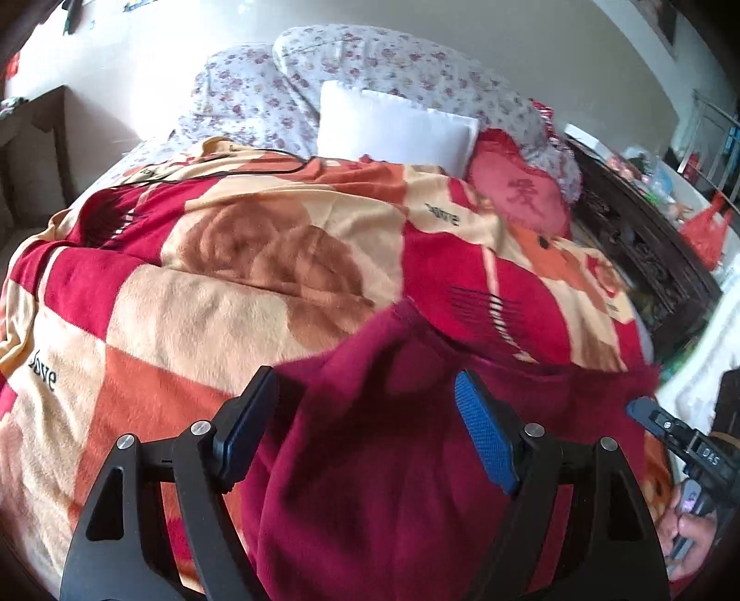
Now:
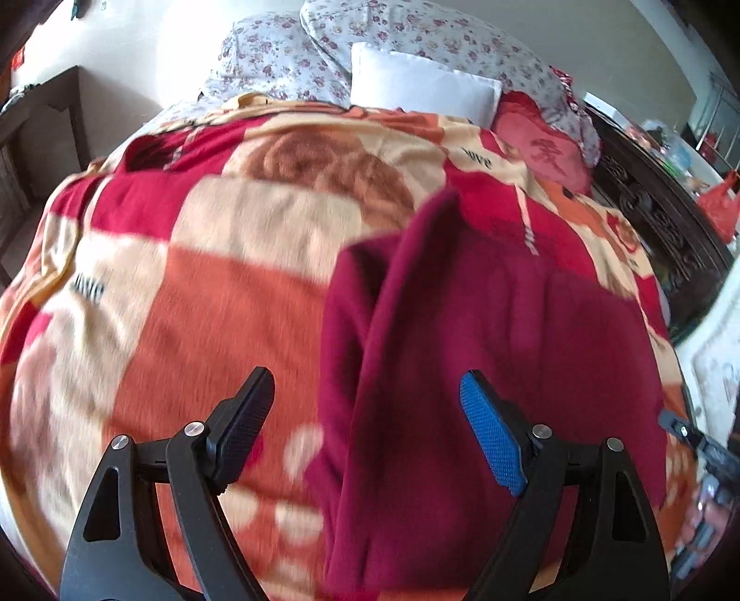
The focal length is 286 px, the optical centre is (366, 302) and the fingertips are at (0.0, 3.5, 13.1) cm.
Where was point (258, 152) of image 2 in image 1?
[196, 230]
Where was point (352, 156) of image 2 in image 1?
[295, 232]
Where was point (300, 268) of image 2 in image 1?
[222, 386]
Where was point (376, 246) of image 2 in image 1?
[295, 372]
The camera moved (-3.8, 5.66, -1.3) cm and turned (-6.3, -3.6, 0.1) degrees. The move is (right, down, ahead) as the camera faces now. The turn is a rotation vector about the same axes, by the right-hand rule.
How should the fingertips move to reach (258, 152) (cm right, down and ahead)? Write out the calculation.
Same point in image 1: (196, 230)
Lens distortion: too large to triangulate
Depth ≈ 24.4 cm
Right of the camera ≈ -10.8 cm
Down from the camera ≈ -15.1 cm
Offset = (right, down, depth) - fingertips = (-10.8, -15.1, 24.4) - (0.0, 3.5, 13.1) = (-10.8, -18.6, 11.3) cm
Between the fingers? no
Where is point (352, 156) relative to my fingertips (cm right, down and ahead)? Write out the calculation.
Same point in image 1: (295, 232)
Lens distortion: too large to triangulate
Depth ≈ 27.4 cm
Right of the camera ≈ -1.5 cm
Down from the camera ≈ -15.4 cm
Offset = (right, down, depth) - fingertips = (-1.5, -15.4, 27.4) - (0.0, 3.5, 13.1) = (-1.5, -18.9, 14.3) cm
Between the fingers? no
